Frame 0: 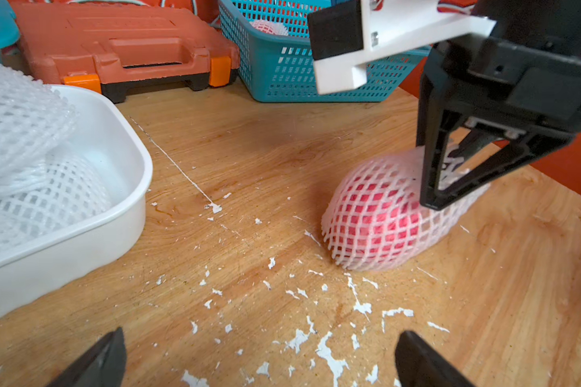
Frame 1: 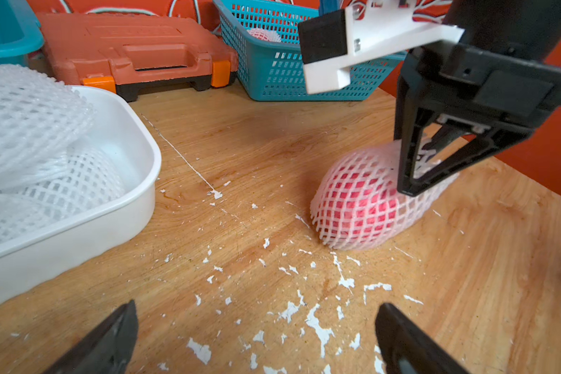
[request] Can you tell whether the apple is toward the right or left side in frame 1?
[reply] Right.
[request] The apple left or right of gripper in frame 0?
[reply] Right.
